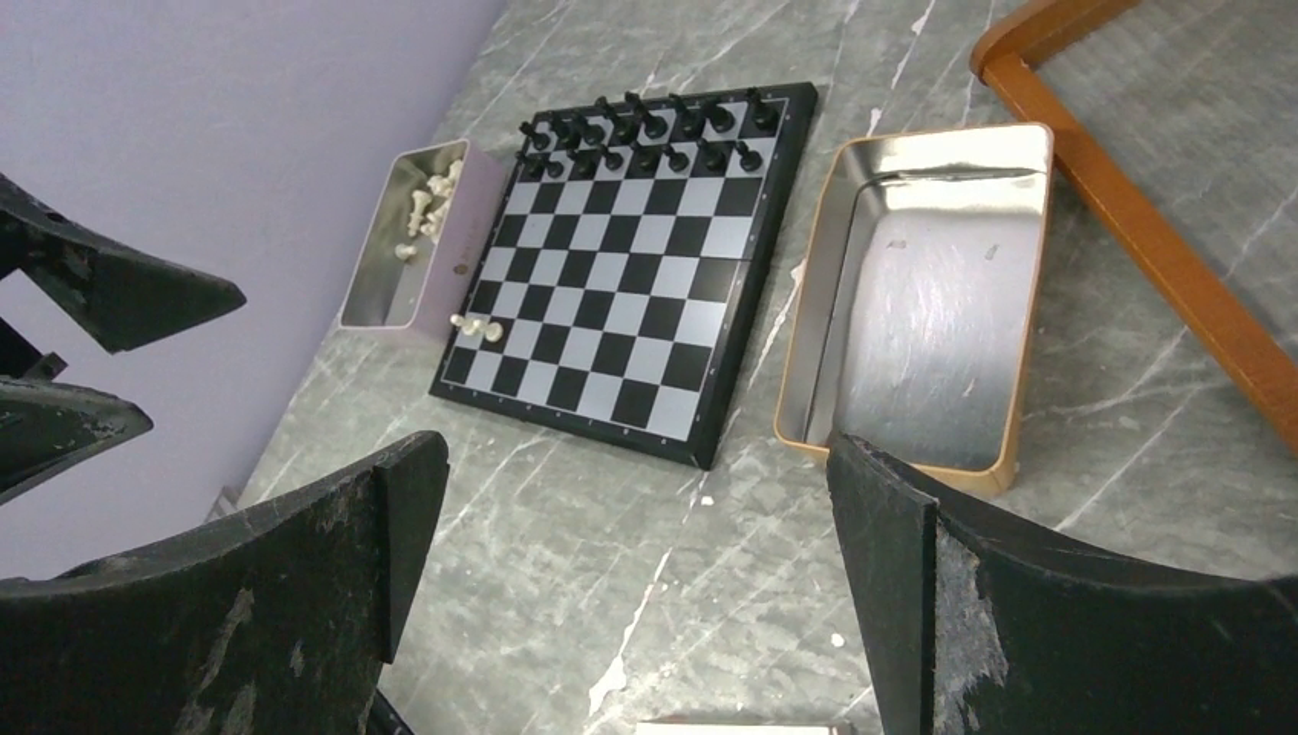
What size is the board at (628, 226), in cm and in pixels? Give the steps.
Physical size ≈ 28.2 cm
Edges: (569, 432), (666, 98)
Size in the image = √((666 - 569)² + (432 - 98)²) = 348 px
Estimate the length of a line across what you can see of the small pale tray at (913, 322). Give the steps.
Physical size ≈ 12.3 cm
Edges: (804, 284), (1030, 312)
Size in the image = √((1030 - 804)² + (312 - 284)²) = 228 px
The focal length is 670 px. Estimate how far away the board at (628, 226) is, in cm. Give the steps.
Distance from the camera = focal length × physical size / size in the image = 670 × 28.2 / 348 = 54.3 cm
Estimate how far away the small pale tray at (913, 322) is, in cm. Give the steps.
Distance from the camera = focal length × physical size / size in the image = 670 × 12.3 / 228 = 36.1 cm
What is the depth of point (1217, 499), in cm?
29.4
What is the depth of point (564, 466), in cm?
49.4
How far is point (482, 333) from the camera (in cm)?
55.4
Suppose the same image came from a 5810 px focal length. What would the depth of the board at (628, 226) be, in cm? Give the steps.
Distance from the camera = focal length × physical size / size in the image = 5810 × 28.2 / 348 = 470.8 cm
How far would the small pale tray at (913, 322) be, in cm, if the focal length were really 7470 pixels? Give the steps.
Distance from the camera = focal length × physical size / size in the image = 7470 × 12.3 / 228 = 403.0 cm
